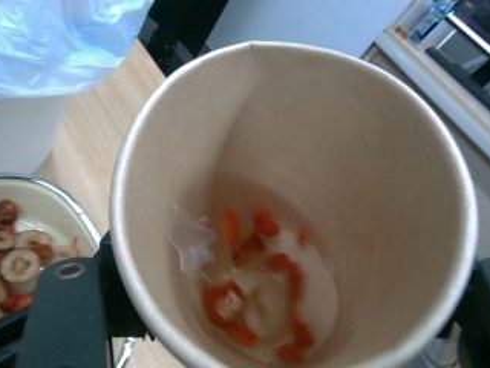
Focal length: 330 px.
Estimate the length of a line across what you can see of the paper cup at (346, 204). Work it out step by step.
Real size ≈ 7.6 cm
Endpoints: (111, 204), (475, 204)
Size in pixels = 475 - 111 = 364 px
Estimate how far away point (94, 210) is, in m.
0.354
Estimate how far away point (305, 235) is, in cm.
15.4
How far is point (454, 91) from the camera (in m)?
1.223
